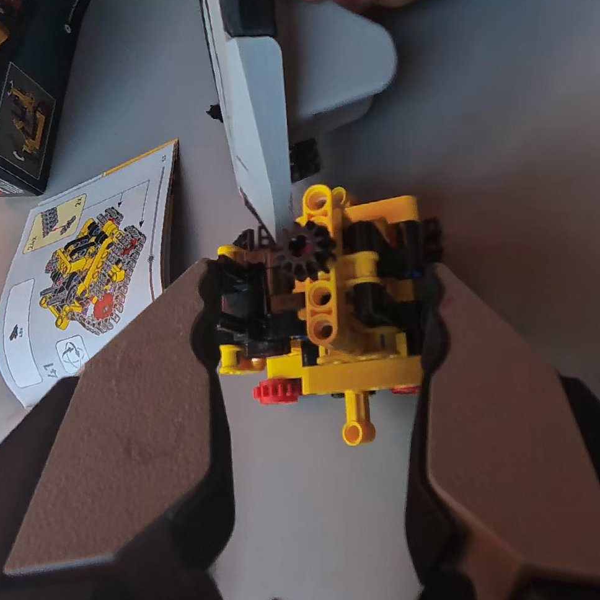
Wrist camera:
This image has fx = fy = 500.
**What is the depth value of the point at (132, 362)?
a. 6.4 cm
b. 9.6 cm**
b. 9.6 cm

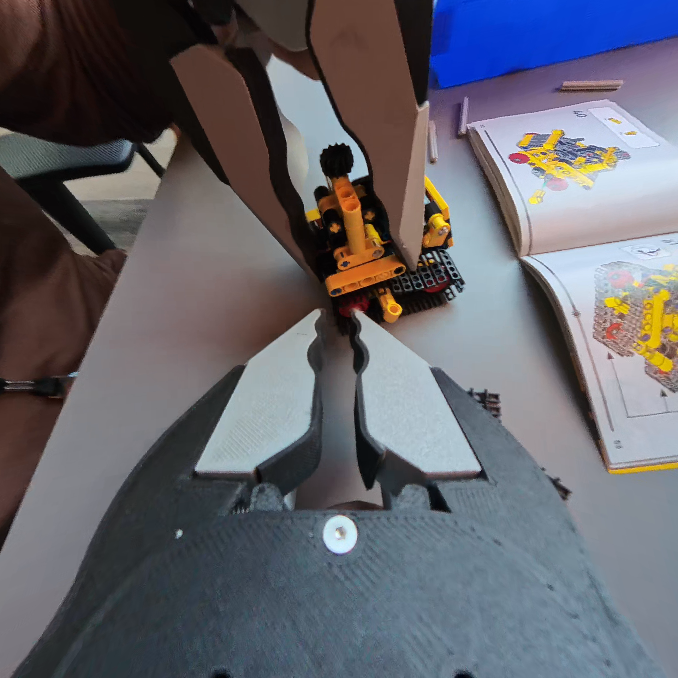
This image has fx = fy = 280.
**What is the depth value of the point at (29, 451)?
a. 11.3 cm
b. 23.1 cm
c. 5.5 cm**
b. 23.1 cm

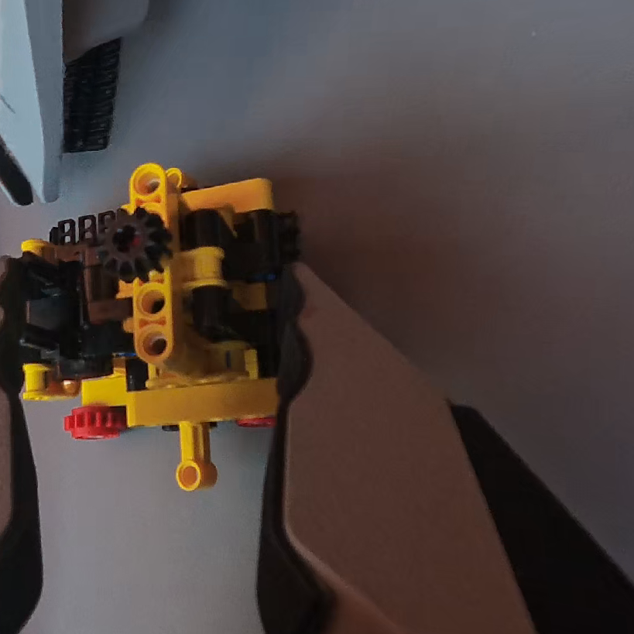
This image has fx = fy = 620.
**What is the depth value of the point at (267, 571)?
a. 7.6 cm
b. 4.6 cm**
a. 7.6 cm

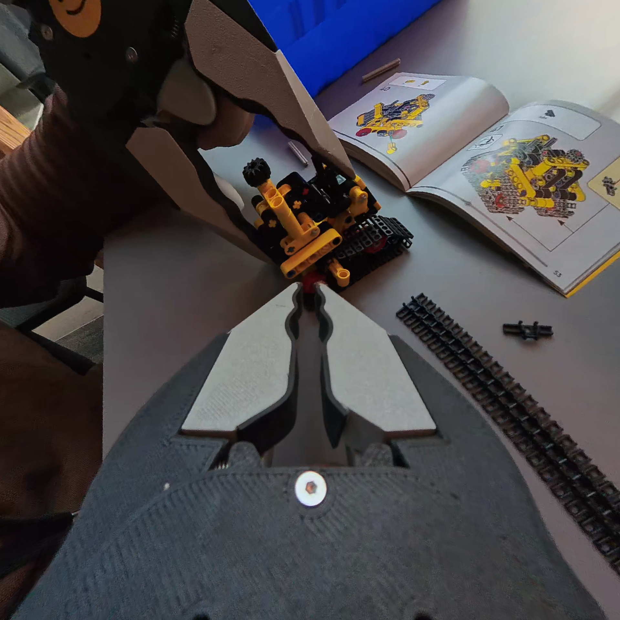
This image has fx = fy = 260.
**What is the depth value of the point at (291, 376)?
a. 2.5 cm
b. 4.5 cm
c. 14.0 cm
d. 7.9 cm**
d. 7.9 cm

